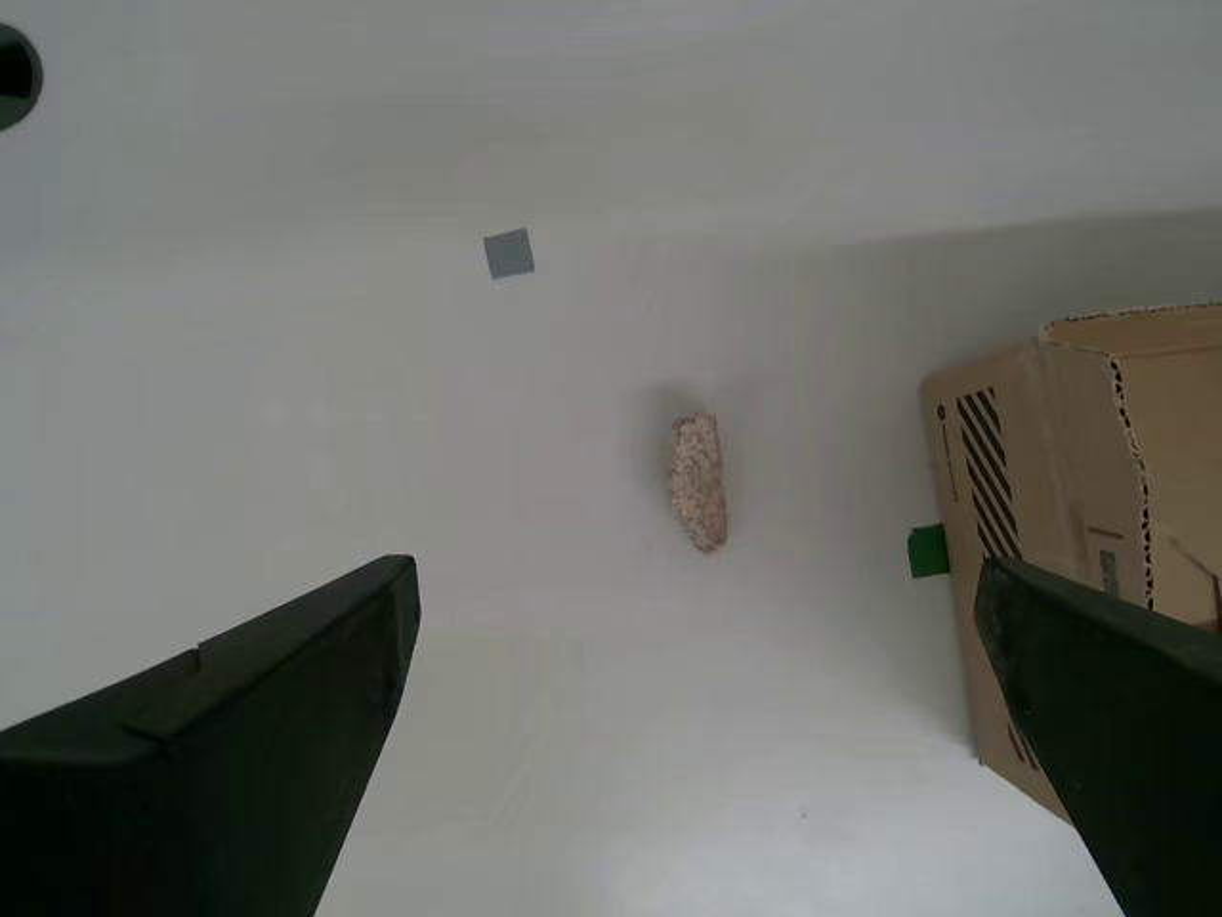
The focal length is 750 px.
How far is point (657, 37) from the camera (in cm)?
39.4
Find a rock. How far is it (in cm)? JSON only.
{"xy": [697, 495], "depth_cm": 35.3}
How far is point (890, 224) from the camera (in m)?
0.388
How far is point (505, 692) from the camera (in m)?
0.371
